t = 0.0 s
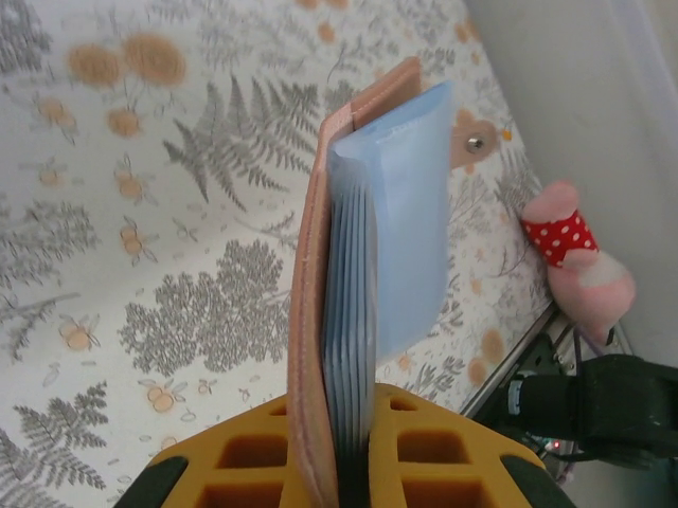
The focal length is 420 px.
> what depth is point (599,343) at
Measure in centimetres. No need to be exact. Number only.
52
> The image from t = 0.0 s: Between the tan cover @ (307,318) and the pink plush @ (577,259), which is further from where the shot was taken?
pink plush
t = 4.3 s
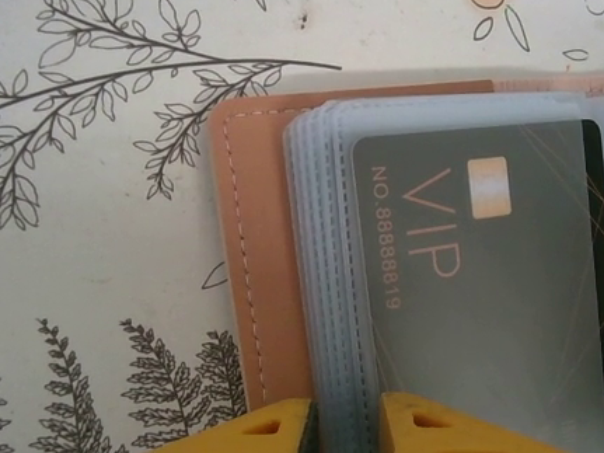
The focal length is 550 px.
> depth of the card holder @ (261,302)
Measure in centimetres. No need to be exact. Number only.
10
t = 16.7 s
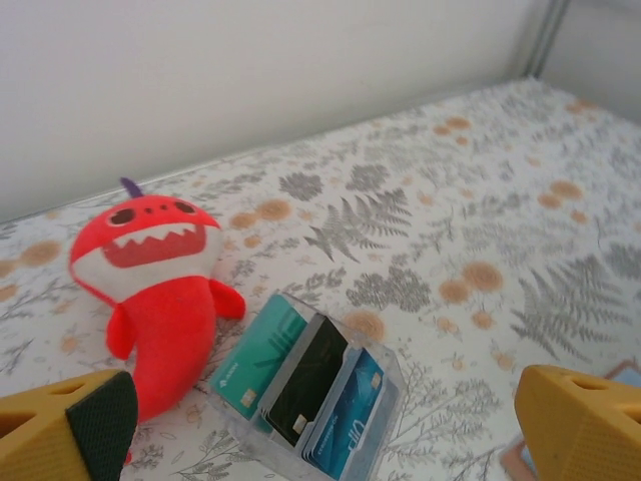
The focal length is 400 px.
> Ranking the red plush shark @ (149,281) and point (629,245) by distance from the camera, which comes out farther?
point (629,245)
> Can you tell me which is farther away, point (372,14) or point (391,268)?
point (372,14)
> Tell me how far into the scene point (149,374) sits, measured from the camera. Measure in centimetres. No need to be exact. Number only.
29
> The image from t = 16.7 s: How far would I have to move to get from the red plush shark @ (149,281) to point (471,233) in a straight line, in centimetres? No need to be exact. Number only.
35
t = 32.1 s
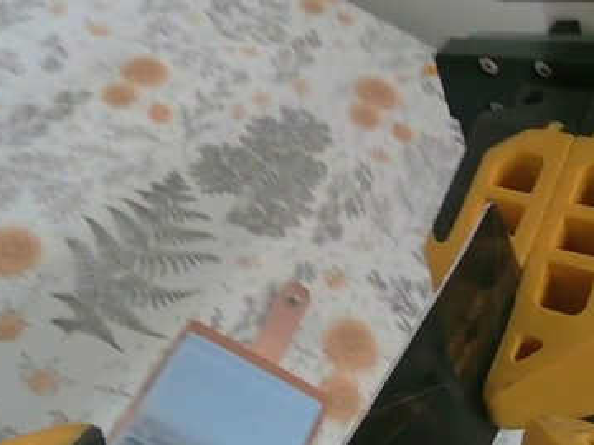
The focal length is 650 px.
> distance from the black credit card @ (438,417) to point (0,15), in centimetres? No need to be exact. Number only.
58
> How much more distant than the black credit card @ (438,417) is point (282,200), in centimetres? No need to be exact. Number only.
39
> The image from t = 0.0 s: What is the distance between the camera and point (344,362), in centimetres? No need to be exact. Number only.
6
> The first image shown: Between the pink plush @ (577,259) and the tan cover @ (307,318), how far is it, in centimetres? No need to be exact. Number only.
52
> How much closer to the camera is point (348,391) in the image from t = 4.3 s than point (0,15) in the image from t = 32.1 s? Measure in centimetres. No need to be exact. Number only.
48
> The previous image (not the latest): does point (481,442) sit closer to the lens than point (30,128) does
yes
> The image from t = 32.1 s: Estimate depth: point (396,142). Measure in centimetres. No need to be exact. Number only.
59
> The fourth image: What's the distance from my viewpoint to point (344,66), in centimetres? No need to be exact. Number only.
65
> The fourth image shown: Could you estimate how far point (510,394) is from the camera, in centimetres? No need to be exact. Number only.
13
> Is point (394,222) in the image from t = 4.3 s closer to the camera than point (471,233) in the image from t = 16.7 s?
yes
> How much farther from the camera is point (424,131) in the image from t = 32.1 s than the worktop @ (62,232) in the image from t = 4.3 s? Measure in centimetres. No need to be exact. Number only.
52
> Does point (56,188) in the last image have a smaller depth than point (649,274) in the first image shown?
yes
